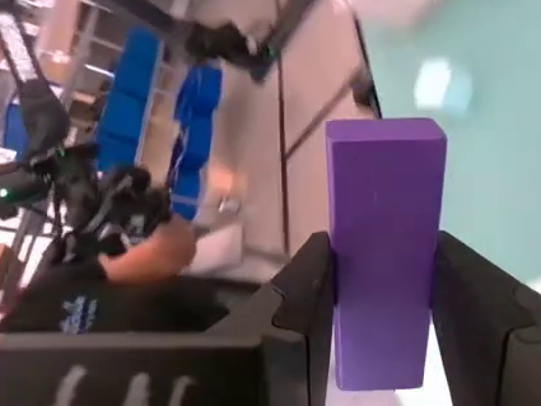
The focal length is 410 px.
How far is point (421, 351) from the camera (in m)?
0.100
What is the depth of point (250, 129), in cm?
347.5
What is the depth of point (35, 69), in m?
0.540
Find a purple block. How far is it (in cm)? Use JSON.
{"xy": [387, 152], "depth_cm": 8.2}
